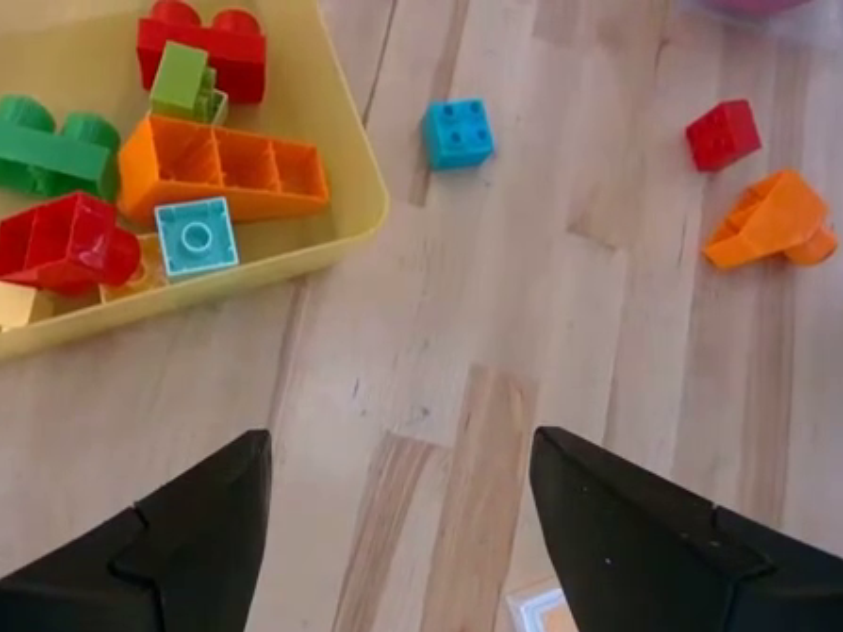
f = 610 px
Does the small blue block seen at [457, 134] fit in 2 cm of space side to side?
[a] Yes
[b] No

b

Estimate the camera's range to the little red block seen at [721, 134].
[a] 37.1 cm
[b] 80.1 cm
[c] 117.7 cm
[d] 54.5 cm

a

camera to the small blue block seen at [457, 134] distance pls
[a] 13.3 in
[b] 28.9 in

a

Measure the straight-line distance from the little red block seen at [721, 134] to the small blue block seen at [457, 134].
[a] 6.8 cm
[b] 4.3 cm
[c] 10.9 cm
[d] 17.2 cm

d

